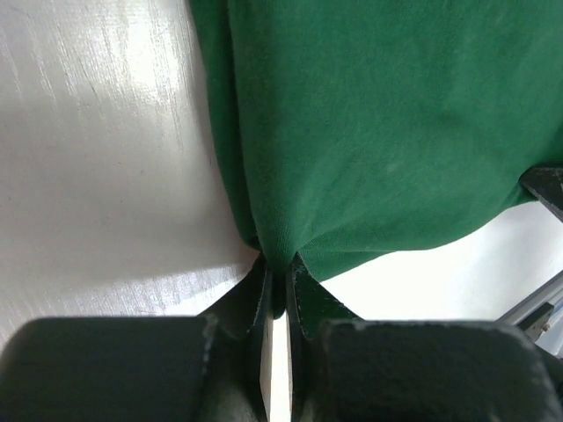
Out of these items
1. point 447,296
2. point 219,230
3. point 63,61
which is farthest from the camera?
point 447,296

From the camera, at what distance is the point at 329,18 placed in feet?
0.347

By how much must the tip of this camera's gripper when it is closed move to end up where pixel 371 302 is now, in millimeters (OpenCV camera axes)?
(57, 37, 62)

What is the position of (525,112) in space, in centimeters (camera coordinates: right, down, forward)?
(13.1, -5.5, 18.4)

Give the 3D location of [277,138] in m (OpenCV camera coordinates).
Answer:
(-0.001, -0.025, 0.113)

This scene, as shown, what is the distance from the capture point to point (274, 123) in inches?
4.35

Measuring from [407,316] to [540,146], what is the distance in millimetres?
142

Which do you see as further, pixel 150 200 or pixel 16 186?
pixel 150 200

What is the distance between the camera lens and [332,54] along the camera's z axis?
4.41 inches

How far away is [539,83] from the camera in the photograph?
7.01 inches

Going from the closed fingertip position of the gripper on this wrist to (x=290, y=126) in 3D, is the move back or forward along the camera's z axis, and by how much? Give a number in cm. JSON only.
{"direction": "back", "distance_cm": 3.6}

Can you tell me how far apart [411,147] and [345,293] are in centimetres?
8.6

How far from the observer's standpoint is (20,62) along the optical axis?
0.267 ft

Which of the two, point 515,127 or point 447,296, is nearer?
point 515,127

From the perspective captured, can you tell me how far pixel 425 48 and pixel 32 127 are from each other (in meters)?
0.131

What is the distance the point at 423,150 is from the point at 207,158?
9.6 centimetres

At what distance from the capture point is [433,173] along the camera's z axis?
16.4 centimetres

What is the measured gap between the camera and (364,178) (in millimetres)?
143

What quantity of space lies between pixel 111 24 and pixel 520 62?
0.573 feet

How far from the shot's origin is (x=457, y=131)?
0.160 meters

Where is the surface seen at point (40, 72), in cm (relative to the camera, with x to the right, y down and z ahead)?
(-5.8, -3.4, 8.4)

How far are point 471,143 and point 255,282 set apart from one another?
13.3 centimetres

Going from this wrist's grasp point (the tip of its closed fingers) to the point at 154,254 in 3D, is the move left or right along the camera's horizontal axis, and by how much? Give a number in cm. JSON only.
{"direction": "left", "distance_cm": 4.3}

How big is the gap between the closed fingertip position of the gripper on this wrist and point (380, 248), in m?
0.056

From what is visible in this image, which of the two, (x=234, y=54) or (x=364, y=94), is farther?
(x=364, y=94)

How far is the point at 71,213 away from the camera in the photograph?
0.333 feet

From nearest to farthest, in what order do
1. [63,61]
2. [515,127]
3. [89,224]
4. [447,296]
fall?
[63,61]
[89,224]
[515,127]
[447,296]
